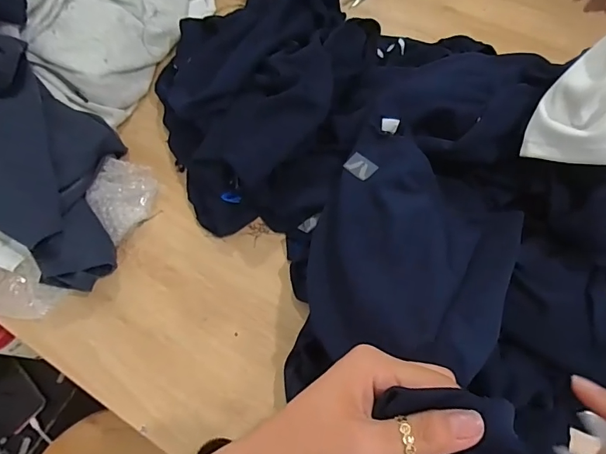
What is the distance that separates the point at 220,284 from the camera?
2.041ft

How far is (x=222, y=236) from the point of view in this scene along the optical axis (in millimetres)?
644

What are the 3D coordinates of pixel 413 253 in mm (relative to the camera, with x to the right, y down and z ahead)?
(121, 29, 462)

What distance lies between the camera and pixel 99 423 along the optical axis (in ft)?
2.382

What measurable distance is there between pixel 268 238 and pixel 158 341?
195 millimetres

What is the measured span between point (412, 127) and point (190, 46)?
383 mm

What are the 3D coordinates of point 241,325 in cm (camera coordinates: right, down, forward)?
(-7.8, 12.8, 59.2)

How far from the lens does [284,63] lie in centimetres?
60.8

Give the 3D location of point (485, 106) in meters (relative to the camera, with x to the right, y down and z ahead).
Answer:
(0.246, -0.162, 0.548)

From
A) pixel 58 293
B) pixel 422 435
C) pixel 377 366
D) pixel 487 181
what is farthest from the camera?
pixel 58 293

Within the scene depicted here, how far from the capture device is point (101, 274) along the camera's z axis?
63.3 cm

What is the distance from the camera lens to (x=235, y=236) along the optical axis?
2.131 feet

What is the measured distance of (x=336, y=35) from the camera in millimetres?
653

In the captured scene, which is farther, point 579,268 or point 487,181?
point 487,181

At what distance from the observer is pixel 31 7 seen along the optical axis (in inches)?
27.35

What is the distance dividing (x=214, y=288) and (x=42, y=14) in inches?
20.27

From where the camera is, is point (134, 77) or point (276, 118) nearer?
point (276, 118)

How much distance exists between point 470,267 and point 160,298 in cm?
41.1

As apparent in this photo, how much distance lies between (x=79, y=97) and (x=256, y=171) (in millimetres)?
339

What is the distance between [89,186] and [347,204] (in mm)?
378

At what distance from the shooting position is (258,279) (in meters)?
0.616

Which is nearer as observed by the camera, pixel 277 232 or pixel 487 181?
pixel 487 181

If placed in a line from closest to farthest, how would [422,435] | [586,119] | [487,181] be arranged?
[422,435], [586,119], [487,181]
